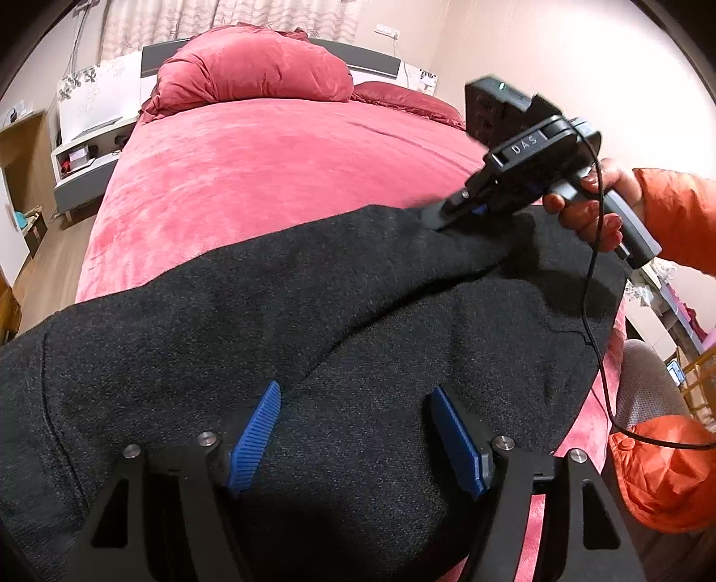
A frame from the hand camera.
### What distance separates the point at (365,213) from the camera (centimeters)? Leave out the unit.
18.7

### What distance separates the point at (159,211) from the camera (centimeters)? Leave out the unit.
21.0

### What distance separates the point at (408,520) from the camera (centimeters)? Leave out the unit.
7.9

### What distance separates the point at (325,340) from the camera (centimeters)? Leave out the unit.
12.9

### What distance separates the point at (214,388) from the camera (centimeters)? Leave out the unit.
10.2

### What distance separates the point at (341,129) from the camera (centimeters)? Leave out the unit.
47.6

